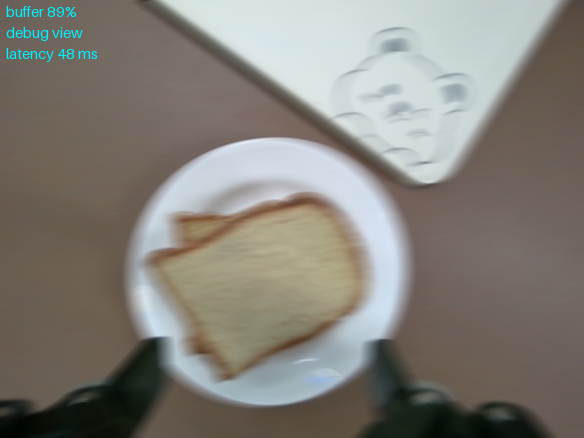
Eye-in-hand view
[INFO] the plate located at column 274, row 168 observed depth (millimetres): 295
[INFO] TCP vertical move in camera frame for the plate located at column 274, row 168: up
